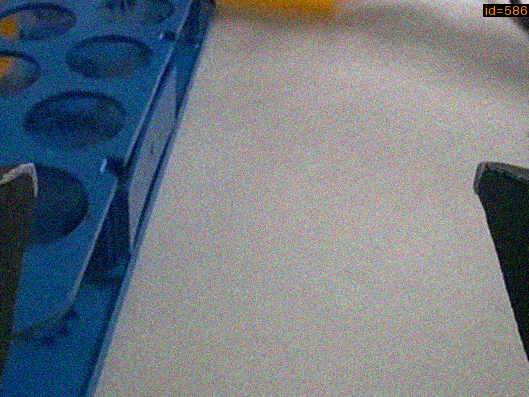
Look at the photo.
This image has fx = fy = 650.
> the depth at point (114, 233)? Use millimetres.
181 millimeters.
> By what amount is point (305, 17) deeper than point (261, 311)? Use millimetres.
138 millimeters.
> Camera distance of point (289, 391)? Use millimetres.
173 millimeters.
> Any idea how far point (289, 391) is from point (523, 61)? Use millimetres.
218 millimeters.
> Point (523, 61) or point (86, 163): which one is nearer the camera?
Point (86, 163).
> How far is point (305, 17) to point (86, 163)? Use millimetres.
198 millimeters.
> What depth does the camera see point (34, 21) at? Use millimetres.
223 millimeters.
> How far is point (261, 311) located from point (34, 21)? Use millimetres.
131 millimeters.
